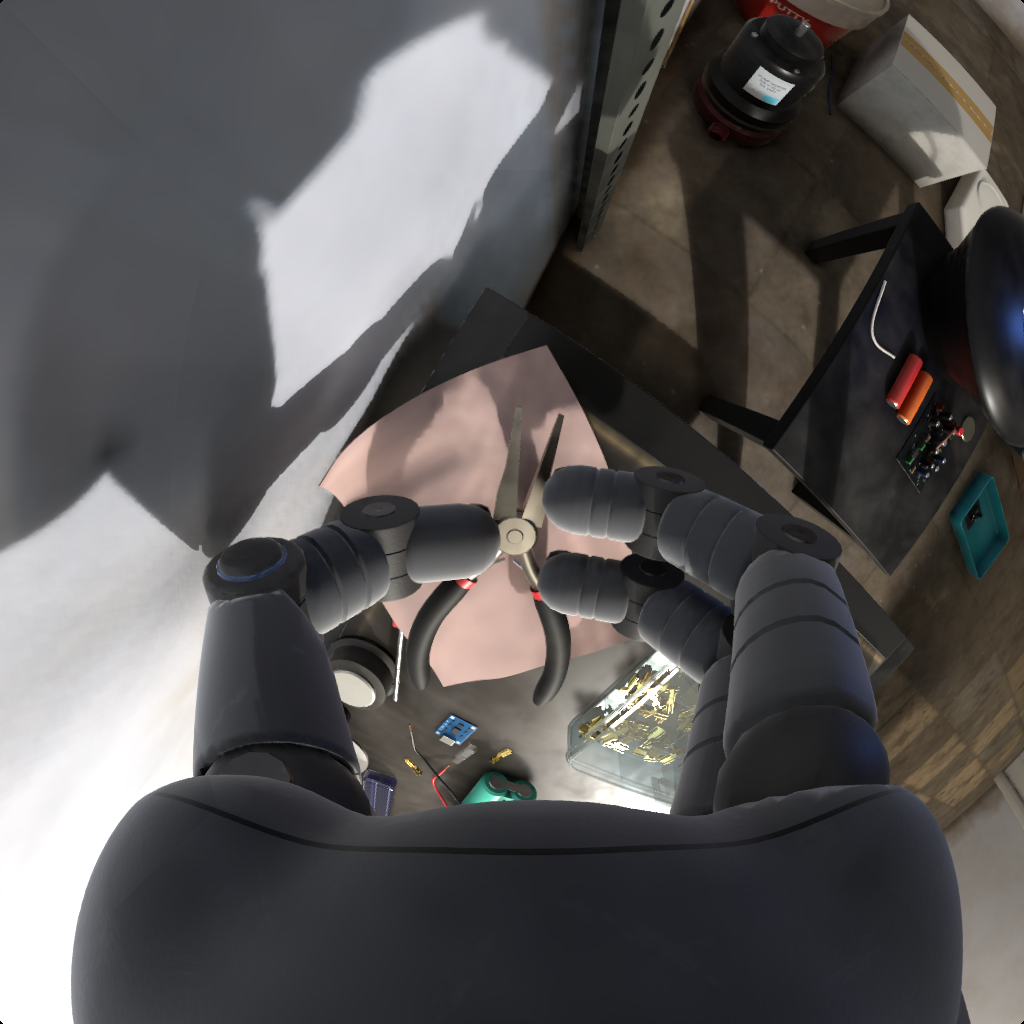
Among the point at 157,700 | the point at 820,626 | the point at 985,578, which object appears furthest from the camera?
the point at 985,578

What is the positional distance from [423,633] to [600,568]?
0.230 ft

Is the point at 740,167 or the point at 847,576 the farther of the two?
the point at 740,167

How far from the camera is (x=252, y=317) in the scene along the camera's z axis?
6.5 centimetres

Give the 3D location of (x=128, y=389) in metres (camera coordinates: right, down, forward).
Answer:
(-0.056, -0.018, 0.045)

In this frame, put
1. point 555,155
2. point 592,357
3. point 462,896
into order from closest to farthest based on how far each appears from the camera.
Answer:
point 462,896, point 592,357, point 555,155

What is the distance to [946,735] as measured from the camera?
2.096ft

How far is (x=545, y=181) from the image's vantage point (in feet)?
0.660

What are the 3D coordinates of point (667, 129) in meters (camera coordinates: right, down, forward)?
(0.178, -0.437, 0.339)

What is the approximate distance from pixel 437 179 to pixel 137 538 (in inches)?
4.49

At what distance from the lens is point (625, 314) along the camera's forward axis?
0.431 m

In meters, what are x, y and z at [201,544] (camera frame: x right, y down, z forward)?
(-0.079, 0.008, 0.091)

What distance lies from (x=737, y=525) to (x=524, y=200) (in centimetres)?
19.6

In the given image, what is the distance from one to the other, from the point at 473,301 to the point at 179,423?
0.608 ft

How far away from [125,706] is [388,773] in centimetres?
21.6

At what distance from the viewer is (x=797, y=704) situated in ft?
0.148

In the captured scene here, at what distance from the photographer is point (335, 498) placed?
195 mm

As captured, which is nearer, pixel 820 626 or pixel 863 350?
pixel 820 626

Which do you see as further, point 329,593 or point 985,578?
point 985,578

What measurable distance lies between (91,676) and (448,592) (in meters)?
0.114

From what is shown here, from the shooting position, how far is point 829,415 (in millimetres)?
259

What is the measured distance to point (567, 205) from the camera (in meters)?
0.320

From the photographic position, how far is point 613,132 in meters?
0.141
